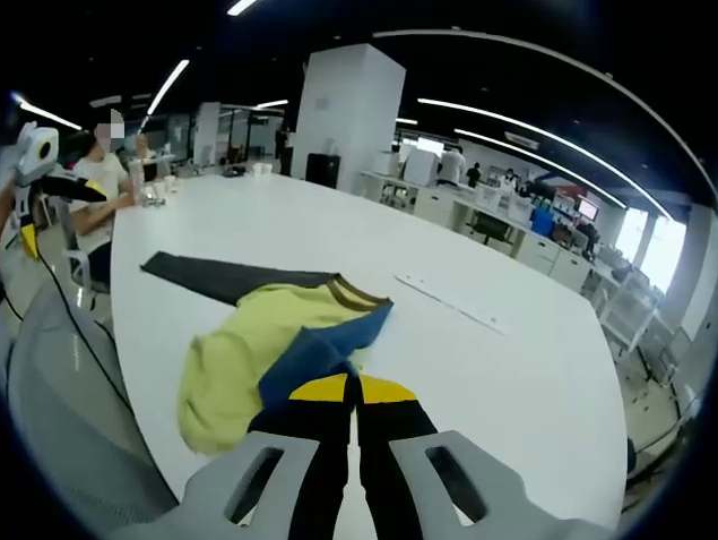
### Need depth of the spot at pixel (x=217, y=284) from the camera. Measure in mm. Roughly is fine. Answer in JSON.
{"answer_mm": 412}

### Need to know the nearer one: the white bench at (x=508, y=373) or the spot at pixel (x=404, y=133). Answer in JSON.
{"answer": "white bench at (x=508, y=373)"}

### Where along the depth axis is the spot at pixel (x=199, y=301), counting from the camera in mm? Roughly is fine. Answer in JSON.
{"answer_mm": 363}

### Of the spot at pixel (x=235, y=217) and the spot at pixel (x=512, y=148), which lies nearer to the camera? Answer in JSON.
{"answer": "spot at pixel (x=235, y=217)"}

